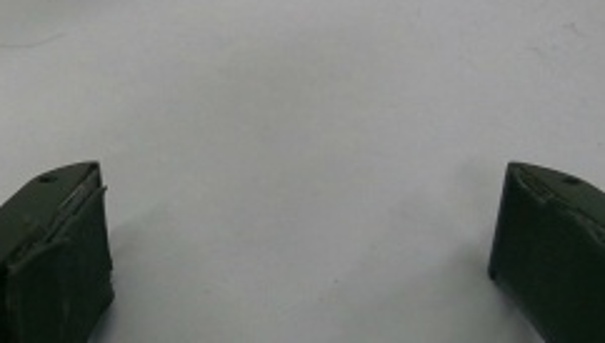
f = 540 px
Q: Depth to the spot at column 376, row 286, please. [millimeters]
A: Around 106 millimeters
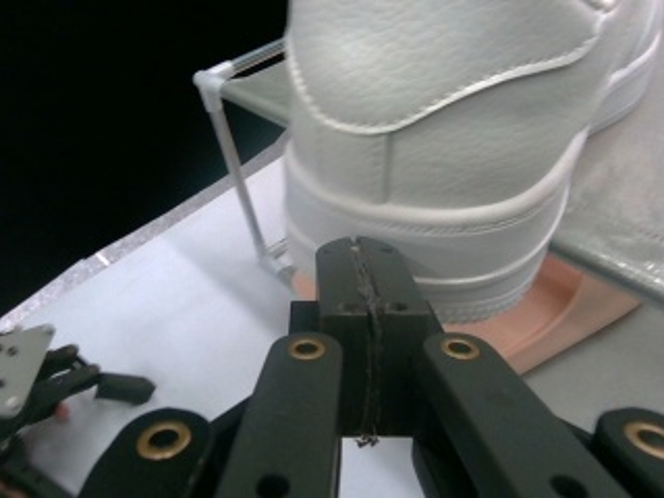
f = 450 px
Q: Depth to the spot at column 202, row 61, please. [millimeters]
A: Around 1238 millimeters
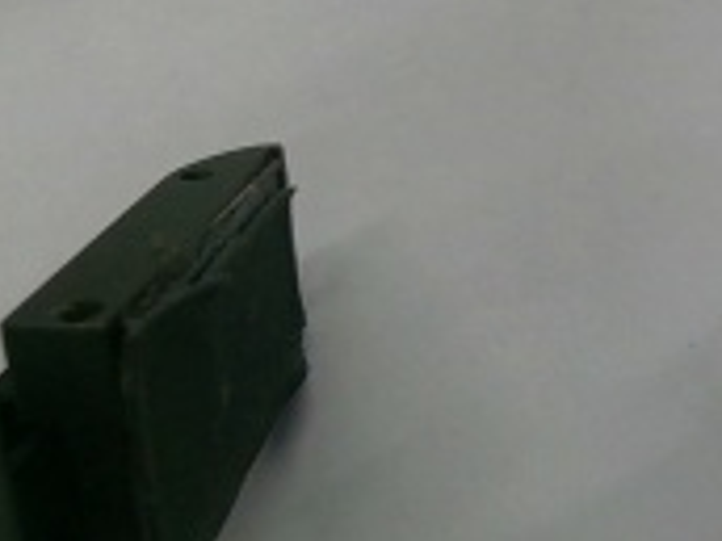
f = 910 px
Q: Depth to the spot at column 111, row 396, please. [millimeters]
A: Around 71 millimeters
